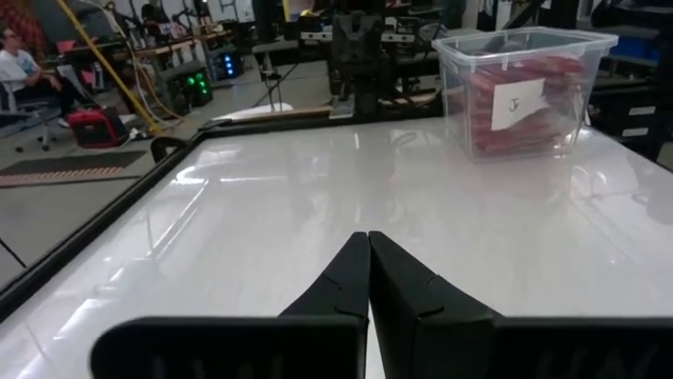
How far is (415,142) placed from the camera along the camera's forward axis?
59.2 centimetres

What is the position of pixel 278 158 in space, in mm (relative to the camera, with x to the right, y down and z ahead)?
(-108, -61, 606)

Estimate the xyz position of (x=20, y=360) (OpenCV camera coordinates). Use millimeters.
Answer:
(-266, 139, 282)

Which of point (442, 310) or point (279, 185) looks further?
point (279, 185)

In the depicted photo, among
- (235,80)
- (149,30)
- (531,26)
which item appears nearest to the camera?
(531,26)

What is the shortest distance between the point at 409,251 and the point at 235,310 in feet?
0.575

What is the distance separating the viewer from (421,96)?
77.5 centimetres

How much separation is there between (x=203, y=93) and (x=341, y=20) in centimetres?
466.6

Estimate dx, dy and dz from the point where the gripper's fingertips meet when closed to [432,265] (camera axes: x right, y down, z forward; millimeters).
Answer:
(78, 50, 212)

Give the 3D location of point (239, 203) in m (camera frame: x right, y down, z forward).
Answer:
(-0.140, 0.015, 0.477)

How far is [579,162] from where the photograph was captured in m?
0.455

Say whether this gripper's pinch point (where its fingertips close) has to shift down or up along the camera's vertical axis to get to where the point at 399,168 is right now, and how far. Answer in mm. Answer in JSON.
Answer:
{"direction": "up", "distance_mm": 55}

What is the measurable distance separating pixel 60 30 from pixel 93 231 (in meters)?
5.339

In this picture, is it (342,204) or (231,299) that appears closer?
(231,299)

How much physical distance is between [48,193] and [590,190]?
3.725 meters

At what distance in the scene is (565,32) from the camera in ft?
1.633

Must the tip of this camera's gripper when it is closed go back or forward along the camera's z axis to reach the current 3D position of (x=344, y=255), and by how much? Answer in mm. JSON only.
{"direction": "back", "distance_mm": 22}

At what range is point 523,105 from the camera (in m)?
0.441

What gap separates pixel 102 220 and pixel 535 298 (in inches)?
20.33

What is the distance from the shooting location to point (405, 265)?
0.080m

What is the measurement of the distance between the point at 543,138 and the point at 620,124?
341 mm

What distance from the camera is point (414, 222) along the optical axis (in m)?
0.385

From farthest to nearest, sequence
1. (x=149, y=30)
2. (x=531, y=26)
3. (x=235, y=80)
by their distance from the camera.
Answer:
1. (x=235, y=80)
2. (x=149, y=30)
3. (x=531, y=26)

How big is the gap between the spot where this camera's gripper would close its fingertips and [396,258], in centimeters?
2.6

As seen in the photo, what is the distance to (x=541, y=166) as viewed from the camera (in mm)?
459

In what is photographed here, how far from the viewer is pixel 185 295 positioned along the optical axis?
0.328 metres
